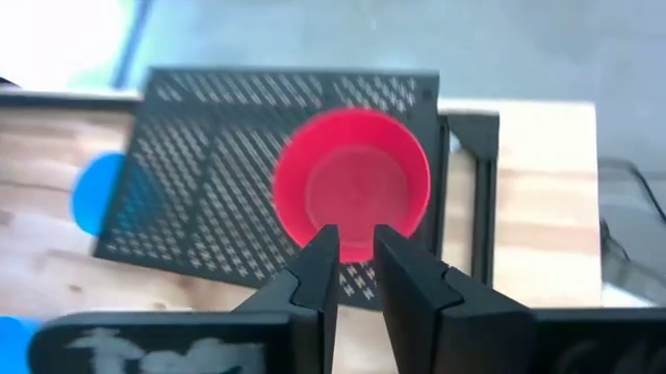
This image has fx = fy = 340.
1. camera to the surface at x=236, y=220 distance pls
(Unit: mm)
Around 313 millimeters.
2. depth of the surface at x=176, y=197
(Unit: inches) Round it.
Approximately 13 inches.
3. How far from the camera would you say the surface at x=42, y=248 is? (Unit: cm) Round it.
It's about 51 centimeters away.
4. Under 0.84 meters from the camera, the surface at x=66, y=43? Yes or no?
No
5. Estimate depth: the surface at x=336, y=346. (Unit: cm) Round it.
Close to 39 centimeters.
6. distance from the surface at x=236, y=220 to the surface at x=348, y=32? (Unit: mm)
Straight line: 1384 millimeters.
